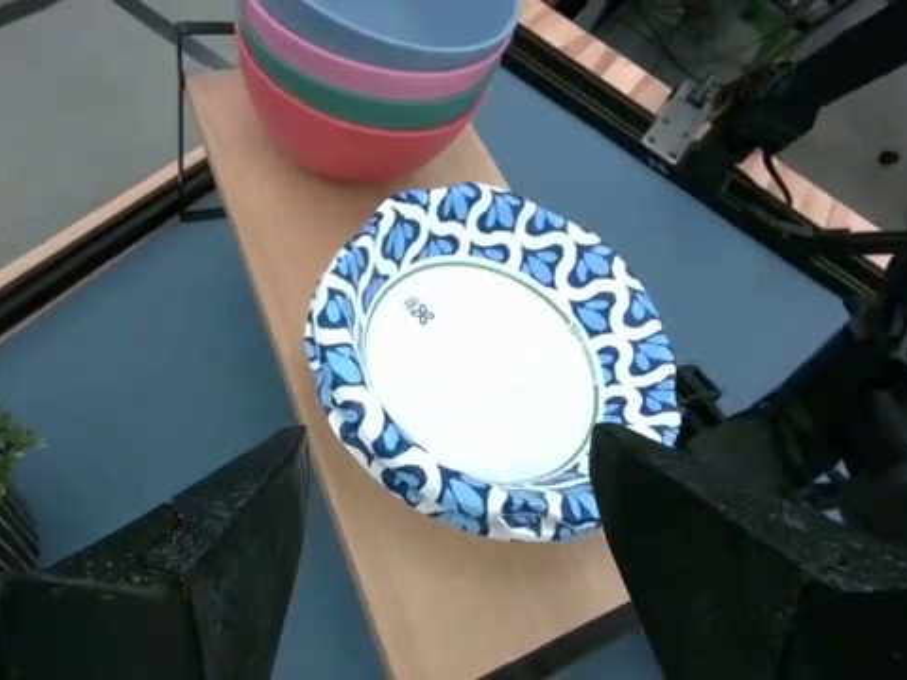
the top patterned bowl at pixel 488,346 left/right of gripper = right
TCP correction for the pink bowl at pixel 386,84 (m; use signs: + is right and down) = [-0.02, -0.07]
the light blue bowl at pixel 344,29 horizontal side vs hand = left
